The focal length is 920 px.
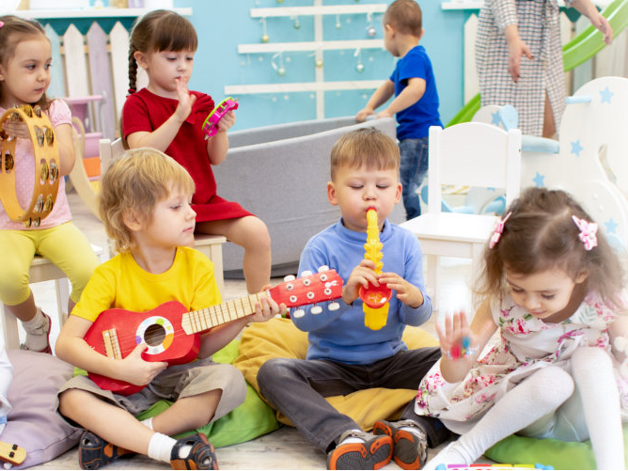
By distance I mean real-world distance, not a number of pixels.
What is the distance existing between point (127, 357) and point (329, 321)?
1.14 ft

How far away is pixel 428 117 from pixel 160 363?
5.57 feet

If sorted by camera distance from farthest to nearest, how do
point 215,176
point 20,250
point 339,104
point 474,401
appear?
point 339,104 > point 215,176 > point 20,250 > point 474,401

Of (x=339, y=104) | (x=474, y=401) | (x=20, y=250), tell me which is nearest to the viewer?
(x=474, y=401)

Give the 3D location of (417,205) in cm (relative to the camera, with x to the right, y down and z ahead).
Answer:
(34, -10, 308)

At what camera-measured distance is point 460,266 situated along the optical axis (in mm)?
2728

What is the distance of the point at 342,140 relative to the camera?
162 centimetres

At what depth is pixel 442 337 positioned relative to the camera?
1.41m

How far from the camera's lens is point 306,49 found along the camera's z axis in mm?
3970

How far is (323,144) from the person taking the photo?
253 cm

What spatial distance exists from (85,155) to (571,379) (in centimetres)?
260

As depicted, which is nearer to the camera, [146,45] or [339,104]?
[146,45]

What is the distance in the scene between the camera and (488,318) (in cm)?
146

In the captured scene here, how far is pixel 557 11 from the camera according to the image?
3309 millimetres

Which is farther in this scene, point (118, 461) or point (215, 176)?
point (215, 176)

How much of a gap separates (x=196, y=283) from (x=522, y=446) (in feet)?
1.89

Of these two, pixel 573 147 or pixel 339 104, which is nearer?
pixel 573 147

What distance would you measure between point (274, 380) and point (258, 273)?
0.44 m

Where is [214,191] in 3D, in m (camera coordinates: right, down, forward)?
(-0.22, -0.10, 2.06)

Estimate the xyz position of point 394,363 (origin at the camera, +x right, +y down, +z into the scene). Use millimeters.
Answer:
(139, 224, 1652)

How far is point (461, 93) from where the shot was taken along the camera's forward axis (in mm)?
4414

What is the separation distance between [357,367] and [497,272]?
359 mm

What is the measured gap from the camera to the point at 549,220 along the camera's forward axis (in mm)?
1326
